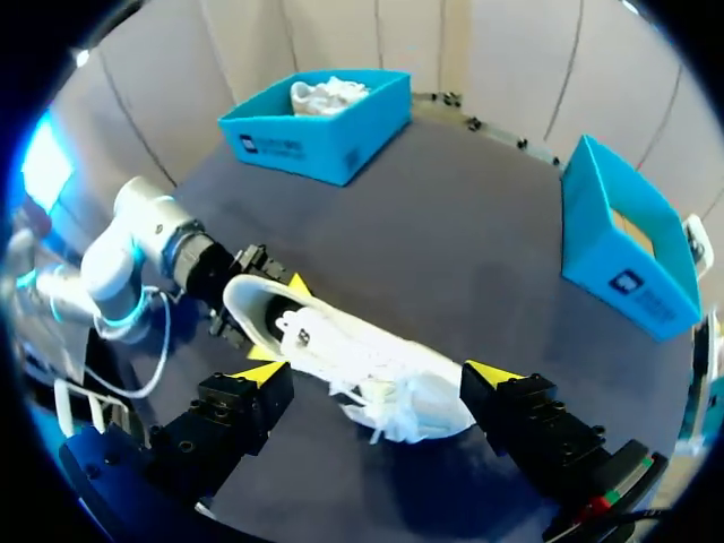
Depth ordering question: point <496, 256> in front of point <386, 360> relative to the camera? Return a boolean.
false

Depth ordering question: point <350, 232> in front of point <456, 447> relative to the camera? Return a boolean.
false

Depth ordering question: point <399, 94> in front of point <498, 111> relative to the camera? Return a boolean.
true

